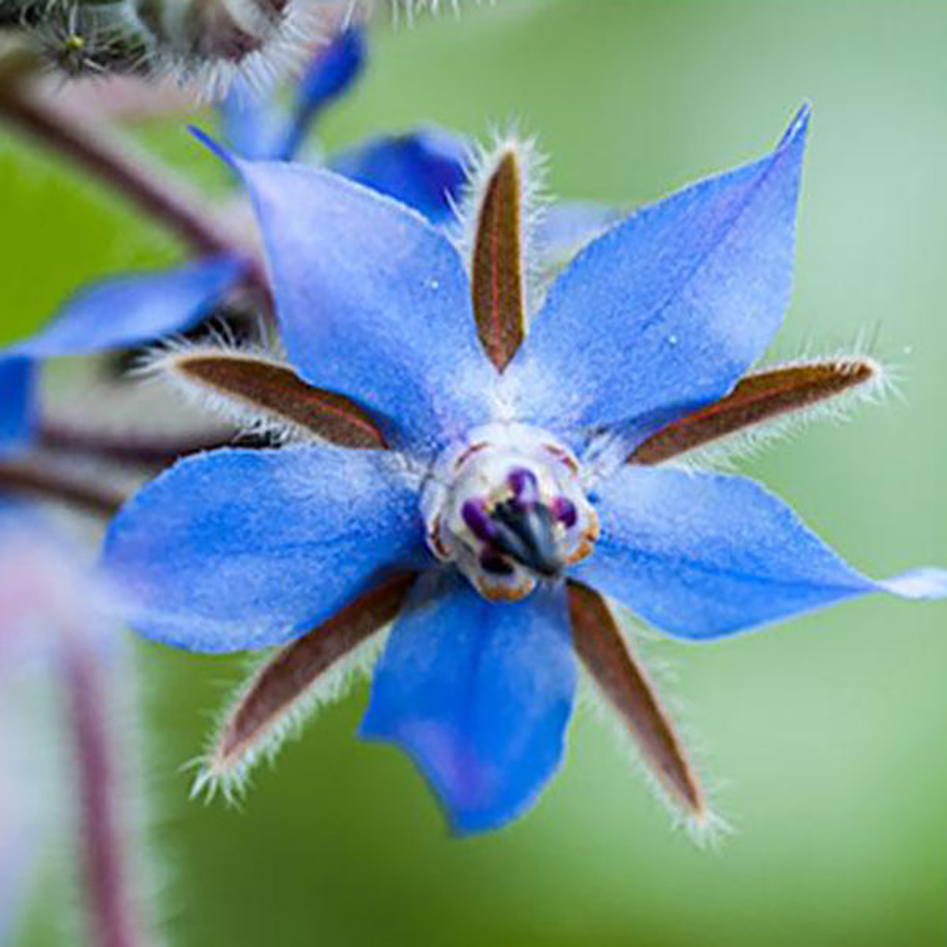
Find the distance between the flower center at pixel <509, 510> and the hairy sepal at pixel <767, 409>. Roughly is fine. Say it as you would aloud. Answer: one centimetre
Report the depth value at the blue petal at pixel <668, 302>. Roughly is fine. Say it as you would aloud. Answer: eleven centimetres
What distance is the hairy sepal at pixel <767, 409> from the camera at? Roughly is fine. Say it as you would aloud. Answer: twelve centimetres
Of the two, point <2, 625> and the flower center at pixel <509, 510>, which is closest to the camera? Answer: the flower center at pixel <509, 510>
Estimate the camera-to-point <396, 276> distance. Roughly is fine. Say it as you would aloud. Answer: eleven centimetres
